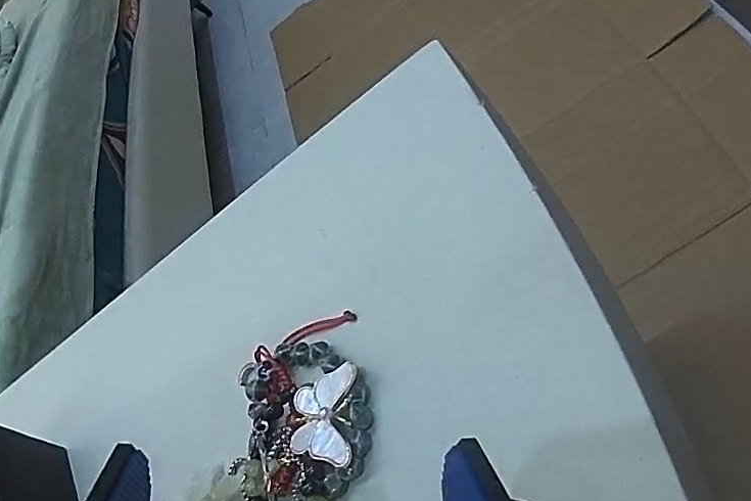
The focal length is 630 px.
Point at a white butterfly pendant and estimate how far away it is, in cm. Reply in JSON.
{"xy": [318, 439], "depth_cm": 23.9}
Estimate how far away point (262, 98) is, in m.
1.263
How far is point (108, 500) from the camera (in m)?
0.098
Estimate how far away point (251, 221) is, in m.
0.341
